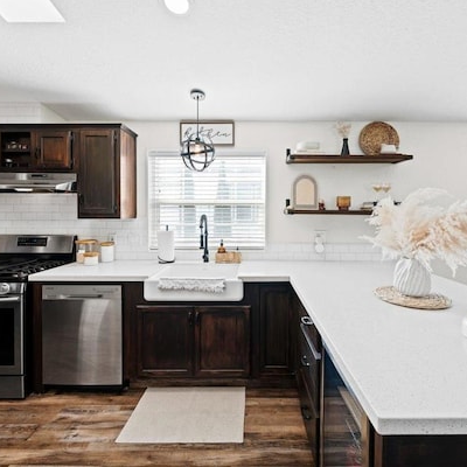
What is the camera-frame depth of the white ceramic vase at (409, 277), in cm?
174.8
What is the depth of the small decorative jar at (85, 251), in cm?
329.3
